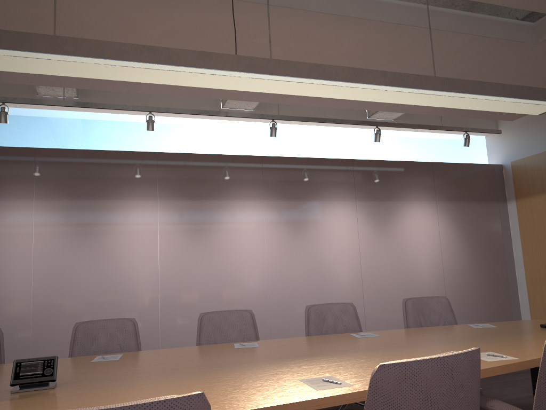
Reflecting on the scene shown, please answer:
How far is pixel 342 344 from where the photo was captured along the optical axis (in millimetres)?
3187

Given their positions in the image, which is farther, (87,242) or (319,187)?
(319,187)

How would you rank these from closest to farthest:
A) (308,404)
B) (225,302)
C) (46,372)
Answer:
(308,404), (46,372), (225,302)

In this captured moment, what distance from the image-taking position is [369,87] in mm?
3085

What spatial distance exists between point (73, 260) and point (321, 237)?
3554mm

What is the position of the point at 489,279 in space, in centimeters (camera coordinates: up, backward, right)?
(-129, -823, 377)

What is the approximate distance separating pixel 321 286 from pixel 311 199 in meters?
1.34

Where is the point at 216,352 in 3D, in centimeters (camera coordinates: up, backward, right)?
(-97, -312, -38)

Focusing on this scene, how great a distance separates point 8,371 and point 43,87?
432cm

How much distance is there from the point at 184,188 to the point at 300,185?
180cm

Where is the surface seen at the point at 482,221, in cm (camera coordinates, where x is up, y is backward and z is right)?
(-30, -838, 371)

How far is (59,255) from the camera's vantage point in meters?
6.08

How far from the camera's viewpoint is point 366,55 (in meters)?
4.15

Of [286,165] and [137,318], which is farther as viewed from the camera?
[286,165]

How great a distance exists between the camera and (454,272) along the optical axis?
26.3 ft

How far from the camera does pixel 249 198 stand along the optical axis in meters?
7.03

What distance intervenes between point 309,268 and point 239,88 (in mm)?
4596

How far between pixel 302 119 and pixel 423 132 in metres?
3.52

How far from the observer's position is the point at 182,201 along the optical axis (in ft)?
22.0

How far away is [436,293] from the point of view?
783cm

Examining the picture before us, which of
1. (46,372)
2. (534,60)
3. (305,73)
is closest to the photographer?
(46,372)

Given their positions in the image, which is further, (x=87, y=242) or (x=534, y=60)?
(x=87, y=242)

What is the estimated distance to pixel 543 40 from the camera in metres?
4.05
